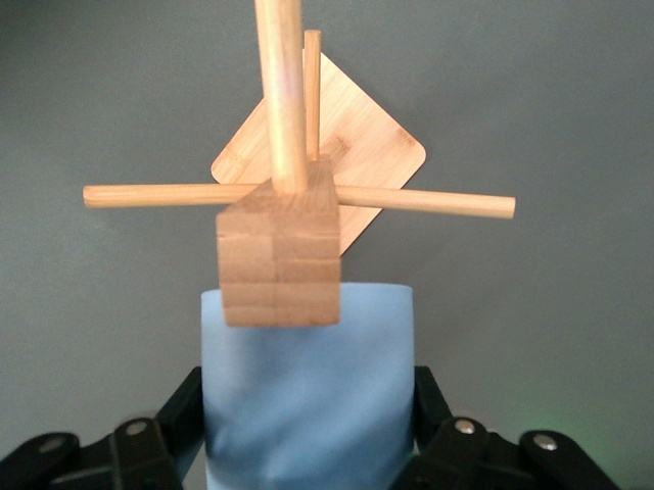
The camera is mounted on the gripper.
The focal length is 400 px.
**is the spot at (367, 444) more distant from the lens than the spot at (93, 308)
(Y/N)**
N

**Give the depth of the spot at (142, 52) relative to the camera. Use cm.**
38.2 centimeters

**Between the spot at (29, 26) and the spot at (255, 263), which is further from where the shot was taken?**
The spot at (29, 26)

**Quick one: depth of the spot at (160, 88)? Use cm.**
39.1 centimeters

